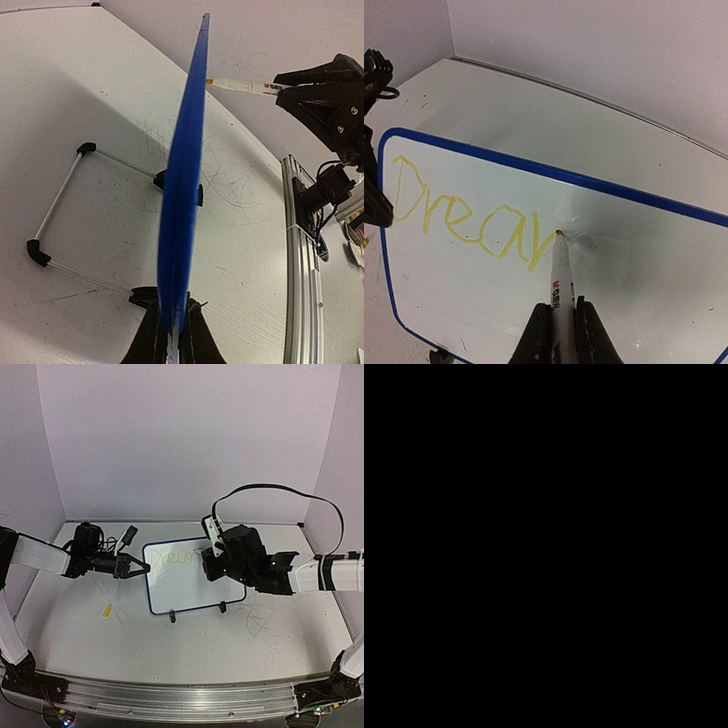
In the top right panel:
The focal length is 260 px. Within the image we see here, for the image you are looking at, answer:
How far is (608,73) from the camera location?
50.6 centimetres

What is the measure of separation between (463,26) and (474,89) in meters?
0.24

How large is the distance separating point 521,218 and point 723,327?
0.16 metres

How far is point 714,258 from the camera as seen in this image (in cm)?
12.7

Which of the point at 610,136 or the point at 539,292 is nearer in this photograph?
the point at 539,292

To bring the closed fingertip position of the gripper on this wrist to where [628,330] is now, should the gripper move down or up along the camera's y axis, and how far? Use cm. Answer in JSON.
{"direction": "down", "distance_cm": 5.3}

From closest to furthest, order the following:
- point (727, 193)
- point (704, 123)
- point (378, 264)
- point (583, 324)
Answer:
1. point (583, 324)
2. point (378, 264)
3. point (727, 193)
4. point (704, 123)

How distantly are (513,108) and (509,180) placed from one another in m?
0.39

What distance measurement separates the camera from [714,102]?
40.7 cm

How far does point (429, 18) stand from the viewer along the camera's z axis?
1.868 ft

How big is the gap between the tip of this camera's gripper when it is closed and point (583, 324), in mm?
20

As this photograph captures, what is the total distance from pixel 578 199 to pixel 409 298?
0.19m

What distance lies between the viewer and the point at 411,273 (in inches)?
7.71

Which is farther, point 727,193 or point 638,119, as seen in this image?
point 638,119

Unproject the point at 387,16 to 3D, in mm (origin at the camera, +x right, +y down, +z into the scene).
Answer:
(-389, -395, 463)

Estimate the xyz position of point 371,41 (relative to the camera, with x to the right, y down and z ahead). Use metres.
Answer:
(-0.420, -0.329, 0.465)

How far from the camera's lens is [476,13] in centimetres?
56.6

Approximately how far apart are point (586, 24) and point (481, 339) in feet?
1.75

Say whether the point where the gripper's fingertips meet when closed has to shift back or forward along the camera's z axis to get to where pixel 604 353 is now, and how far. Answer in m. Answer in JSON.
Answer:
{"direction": "back", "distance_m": 0.034}

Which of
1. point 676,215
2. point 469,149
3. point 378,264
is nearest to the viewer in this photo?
point 676,215

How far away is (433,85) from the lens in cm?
57.9

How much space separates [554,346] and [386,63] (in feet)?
0.69

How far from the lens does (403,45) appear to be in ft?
1.81

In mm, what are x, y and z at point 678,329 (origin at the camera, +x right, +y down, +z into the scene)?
(92, 104, 146)

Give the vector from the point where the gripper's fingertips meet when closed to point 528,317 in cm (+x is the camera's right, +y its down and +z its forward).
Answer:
(-2.2, 4.8, 8.2)

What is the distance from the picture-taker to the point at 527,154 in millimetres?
427

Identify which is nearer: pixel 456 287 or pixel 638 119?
pixel 456 287
